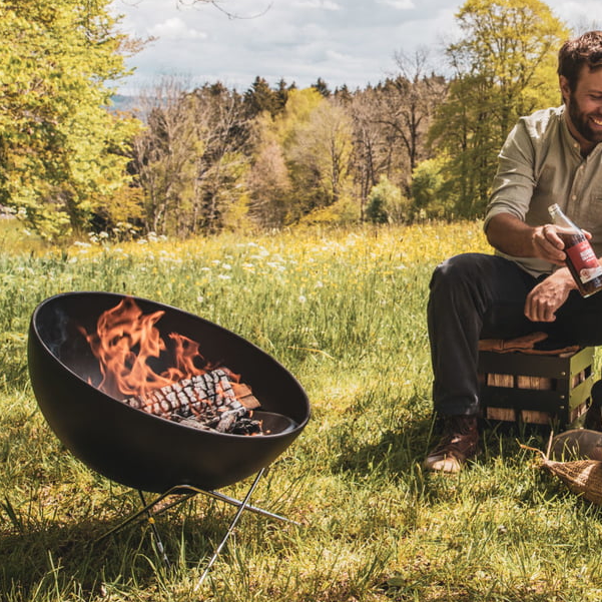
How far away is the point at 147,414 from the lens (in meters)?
1.59

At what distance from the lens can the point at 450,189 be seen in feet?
84.9

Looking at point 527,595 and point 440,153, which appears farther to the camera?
point 440,153

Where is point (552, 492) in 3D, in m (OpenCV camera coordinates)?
(0.87, 0.67, 2.38)

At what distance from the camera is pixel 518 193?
113 inches

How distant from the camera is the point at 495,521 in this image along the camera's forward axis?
215cm

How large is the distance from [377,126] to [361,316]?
124 ft

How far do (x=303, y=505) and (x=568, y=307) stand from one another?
4.51 ft

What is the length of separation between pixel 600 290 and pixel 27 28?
11.7 metres

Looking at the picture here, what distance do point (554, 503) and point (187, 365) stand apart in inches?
51.7

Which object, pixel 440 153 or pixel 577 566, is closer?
pixel 577 566

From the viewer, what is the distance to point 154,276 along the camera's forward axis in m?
5.72

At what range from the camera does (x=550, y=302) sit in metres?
2.56

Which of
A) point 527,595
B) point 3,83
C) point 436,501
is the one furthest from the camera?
point 3,83

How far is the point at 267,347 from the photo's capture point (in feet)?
13.2

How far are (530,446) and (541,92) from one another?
23.2 m

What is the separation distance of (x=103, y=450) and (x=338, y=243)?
299 inches

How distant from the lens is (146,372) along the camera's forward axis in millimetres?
2272

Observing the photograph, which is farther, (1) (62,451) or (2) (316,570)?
(1) (62,451)

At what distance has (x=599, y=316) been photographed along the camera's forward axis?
2.74 m

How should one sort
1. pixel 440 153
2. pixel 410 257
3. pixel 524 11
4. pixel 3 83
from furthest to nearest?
1. pixel 440 153
2. pixel 524 11
3. pixel 3 83
4. pixel 410 257

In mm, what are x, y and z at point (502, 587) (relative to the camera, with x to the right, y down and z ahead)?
(531, 755, 1794)

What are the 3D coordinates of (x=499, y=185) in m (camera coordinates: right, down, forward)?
(0.84, -0.49, 2.92)
